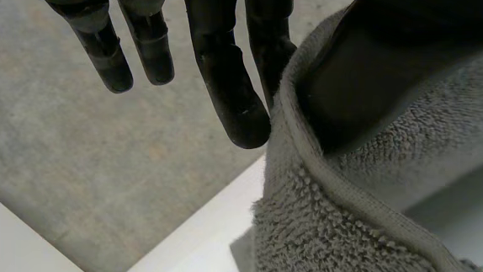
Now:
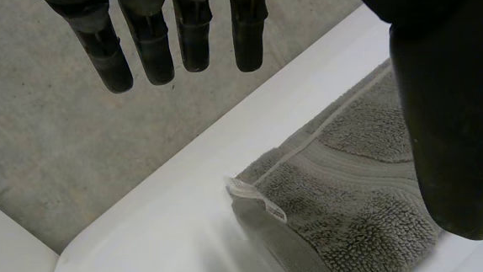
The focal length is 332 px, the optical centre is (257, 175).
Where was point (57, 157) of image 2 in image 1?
[109, 203]
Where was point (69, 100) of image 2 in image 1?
[120, 154]
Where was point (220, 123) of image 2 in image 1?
[254, 169]
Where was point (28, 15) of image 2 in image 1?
[89, 84]
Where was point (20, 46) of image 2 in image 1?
[81, 111]
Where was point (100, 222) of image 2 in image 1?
[146, 262]
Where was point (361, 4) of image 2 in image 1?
hidden
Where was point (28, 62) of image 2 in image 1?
[87, 124]
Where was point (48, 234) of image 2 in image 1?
out of view
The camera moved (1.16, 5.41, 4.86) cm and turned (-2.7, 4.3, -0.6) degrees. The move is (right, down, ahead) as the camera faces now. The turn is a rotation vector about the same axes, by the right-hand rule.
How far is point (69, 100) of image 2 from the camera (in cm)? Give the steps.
Same point in image 1: (120, 154)
Lens distortion: small
Without the rotation = (120, 154) rotated by (2.7, -4.3, 0.6) degrees = (89, 136)
Shift in y = 136 − 100 = 36 px
Pixels from centre = 136 − 175 = -39 px
Depth = (focal length × move down − pixels from centre × move ahead) ÷ shift = (332 × 5.41 − (-39) × 4.86) ÷ 36 = (1796.12 − (-189.54)) ÷ 36 = 1985.66 ÷ 36 = 55.2 cm
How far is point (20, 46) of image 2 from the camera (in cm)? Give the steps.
Same point in image 1: (81, 111)
Lens distortion: small
Without the rotation = (81, 111) rotated by (2.7, -4.3, 0.6) degrees = (46, 89)
Shift in y = 89 − 46 = 43 px
Pixels from centre = 89 − 175 = -86 px
Depth = (focal length × move down − pixels from centre × move ahead) ÷ shift = (332 × 5.41 − (-86) × 4.86) ÷ 43 = (1796.12 − (-417.96)) ÷ 43 = 2214.08 ÷ 43 = 51.5 cm
